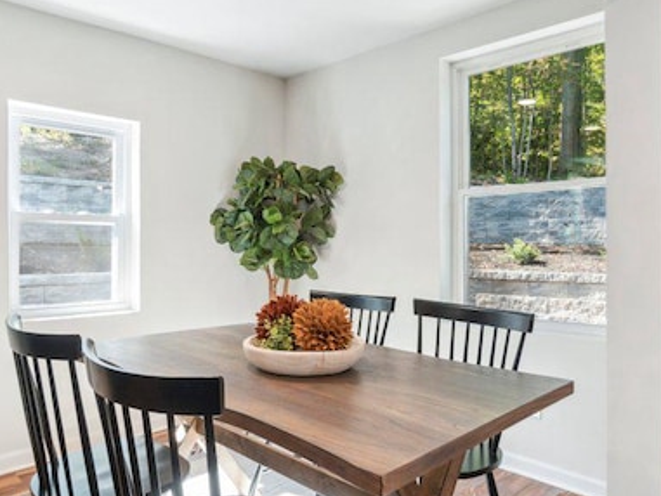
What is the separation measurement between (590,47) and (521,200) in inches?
31.9

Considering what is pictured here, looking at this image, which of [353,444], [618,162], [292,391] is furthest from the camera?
[618,162]

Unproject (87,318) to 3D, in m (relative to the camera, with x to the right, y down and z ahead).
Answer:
(-1.40, 0.41, 3.23)

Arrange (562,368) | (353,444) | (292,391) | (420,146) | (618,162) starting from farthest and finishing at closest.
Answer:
(420,146), (562,368), (618,162), (292,391), (353,444)

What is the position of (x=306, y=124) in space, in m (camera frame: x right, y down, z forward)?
(-0.17, -0.90, 4.12)

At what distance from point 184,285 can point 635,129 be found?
2.74 metres

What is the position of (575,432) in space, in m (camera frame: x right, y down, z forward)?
(1.22, 0.92, 2.68)

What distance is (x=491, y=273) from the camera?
3.12m

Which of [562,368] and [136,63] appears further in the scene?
[136,63]

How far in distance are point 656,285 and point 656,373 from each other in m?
0.33

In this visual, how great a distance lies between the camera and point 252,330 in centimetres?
257

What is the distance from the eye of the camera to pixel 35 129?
125 inches

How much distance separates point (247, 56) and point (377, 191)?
1.27 m

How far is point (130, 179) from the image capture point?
3.51 metres

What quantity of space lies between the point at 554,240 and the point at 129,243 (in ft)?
8.18

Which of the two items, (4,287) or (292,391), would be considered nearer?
(292,391)

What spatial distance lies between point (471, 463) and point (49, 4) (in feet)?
9.99

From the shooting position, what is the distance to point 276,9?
307 cm

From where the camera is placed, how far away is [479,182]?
3195 mm

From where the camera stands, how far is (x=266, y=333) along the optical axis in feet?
5.92

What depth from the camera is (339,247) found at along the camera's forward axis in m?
3.84

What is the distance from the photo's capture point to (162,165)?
3.59 meters
